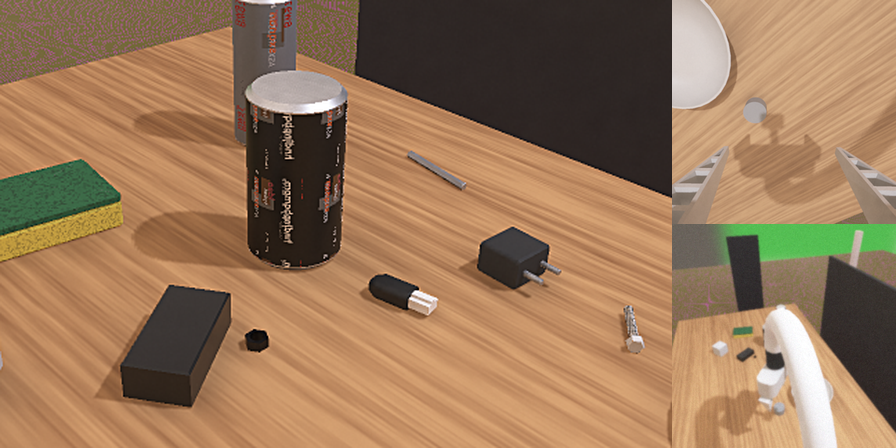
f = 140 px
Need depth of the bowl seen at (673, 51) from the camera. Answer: 18.8 cm
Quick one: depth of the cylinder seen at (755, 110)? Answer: 22.1 cm
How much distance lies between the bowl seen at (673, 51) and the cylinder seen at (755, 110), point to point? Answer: 15.1 cm
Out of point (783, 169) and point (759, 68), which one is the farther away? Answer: Point (783, 169)
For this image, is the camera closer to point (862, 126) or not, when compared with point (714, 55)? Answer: No
